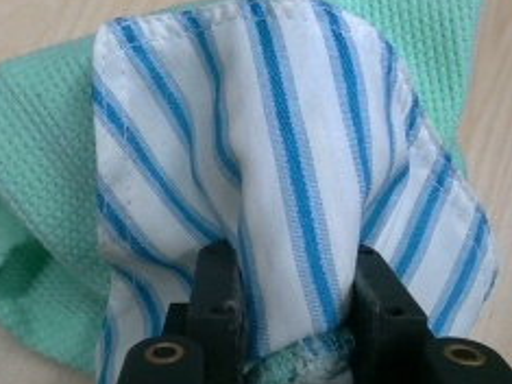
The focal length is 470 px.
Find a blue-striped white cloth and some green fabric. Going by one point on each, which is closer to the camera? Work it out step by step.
Blue-striped white cloth: at (271, 151), depth ≈ 8.5 cm
Green fabric: at (1, 151), depth ≈ 10.8 cm
Compare the depths: 8.5 < 10.8
Closer: blue-striped white cloth
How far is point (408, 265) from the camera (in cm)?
9.9
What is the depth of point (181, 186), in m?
0.099
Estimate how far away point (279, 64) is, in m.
0.086
